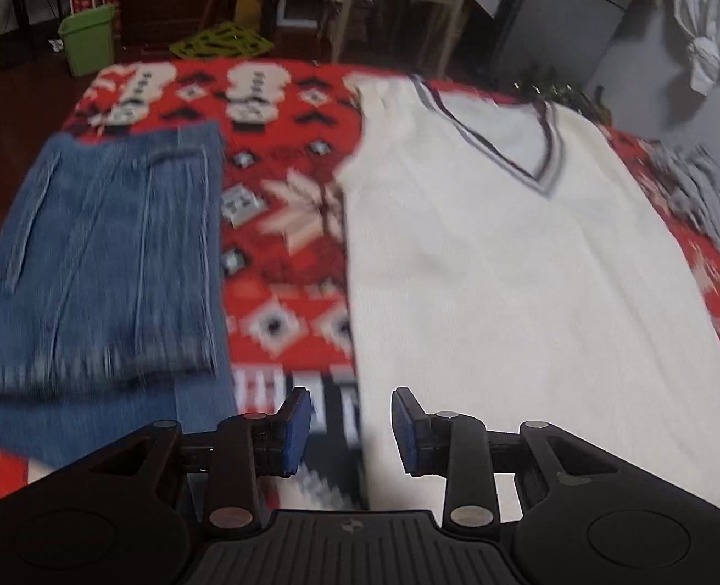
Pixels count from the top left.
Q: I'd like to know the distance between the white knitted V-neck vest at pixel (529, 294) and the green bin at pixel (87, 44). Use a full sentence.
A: The white knitted V-neck vest at pixel (529, 294) and the green bin at pixel (87, 44) are 1.677 m apart.
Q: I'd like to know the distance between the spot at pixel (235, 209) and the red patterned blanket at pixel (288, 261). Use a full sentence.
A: The spot at pixel (235, 209) and the red patterned blanket at pixel (288, 261) are 0.060 m apart.
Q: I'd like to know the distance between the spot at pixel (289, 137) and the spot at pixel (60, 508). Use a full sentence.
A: The spot at pixel (289, 137) and the spot at pixel (60, 508) are 0.345 m apart.
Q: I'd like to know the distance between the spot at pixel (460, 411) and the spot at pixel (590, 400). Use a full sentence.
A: The spot at pixel (460, 411) and the spot at pixel (590, 400) are 0.106 m apart.
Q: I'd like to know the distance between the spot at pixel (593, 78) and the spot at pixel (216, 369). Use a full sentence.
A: The spot at pixel (593, 78) and the spot at pixel (216, 369) are 2.128 m apart.
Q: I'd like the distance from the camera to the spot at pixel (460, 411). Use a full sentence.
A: The estimated depth of the spot at pixel (460, 411) from the camera is 0.227 m.
